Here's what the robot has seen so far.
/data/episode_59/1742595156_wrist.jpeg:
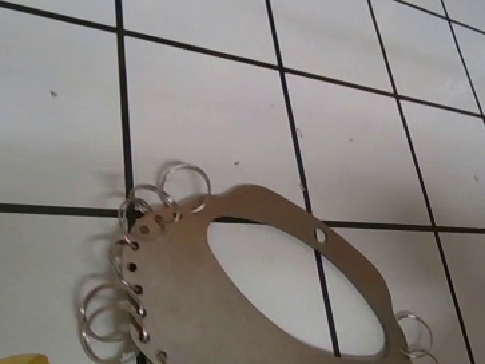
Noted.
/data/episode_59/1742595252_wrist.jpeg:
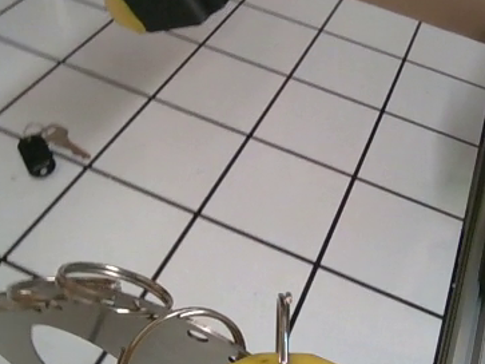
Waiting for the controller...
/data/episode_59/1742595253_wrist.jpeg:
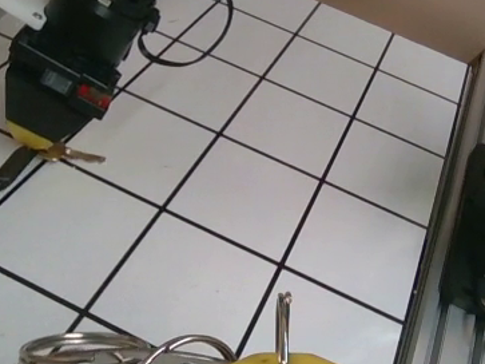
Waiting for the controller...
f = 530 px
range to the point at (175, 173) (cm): 43
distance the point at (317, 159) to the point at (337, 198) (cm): 5
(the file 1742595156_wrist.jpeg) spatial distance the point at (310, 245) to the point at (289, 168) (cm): 5
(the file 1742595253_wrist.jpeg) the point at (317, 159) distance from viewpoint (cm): 47
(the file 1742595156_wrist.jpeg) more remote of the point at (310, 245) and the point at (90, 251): point at (310, 245)
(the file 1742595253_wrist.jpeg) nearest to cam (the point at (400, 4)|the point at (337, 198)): point at (337, 198)
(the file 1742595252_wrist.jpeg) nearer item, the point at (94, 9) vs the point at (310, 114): point at (310, 114)
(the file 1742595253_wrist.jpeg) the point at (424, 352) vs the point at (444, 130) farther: point at (444, 130)
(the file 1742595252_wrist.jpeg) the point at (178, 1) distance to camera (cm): 28
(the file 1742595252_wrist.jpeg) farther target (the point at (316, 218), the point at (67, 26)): point at (67, 26)
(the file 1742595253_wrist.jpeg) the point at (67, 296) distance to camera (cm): 35
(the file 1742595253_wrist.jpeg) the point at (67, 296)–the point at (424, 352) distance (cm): 25
